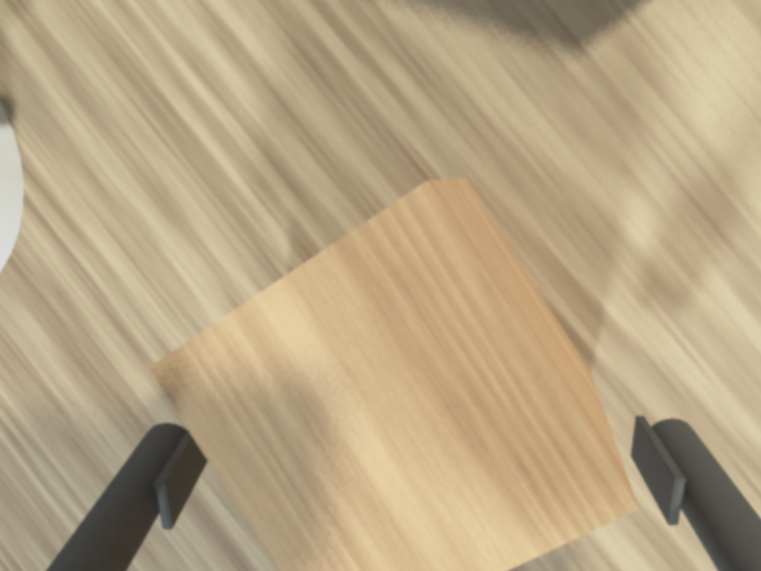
(1) Sideways and up-down adjustment to point the claw at the block at (402, 410)?
Solution: left 0.3 centimeters, up 2.0 centimeters
(2) Would the point at (231, 159) remain out ahead of the end effector after it moves 10 centimeters forward? (Y/N)
Solution: N
(3) remaining fingertip advance to the point at (577, 322)?
Solution: 2.5 centimeters
(4) Should the jaws be shifted right to match up with the point at (231, 159)? (Y/N)
Solution: N
(5) What lateral offset separates the point at (577, 322) from the gripper's fingertips?
Solution: right 3.6 centimeters
(6) What depth does the camera see the block at (402, 410) at?
Solution: 8.0 centimeters
